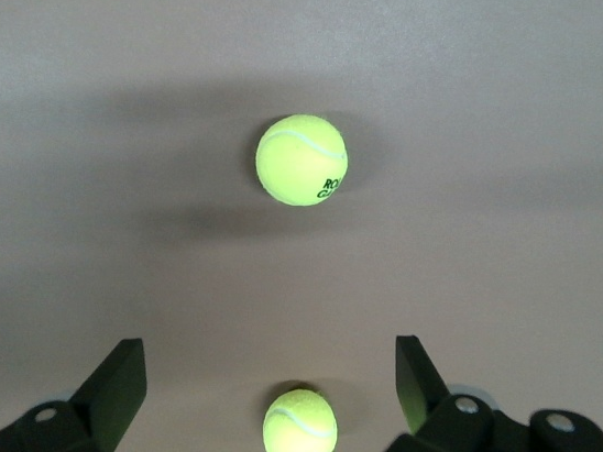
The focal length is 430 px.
gripper pushed 10 cm where it points... still short of the fuzzy yellow-green tennis ball at (302,154)? Yep
Going by the picture from the wrist, should the gripper shift up or shift down to point at the fuzzy yellow-green tennis ball at (302,154)? Up
So is the fuzzy yellow-green tennis ball at (302,154) left of the fingers, or right of them? Right
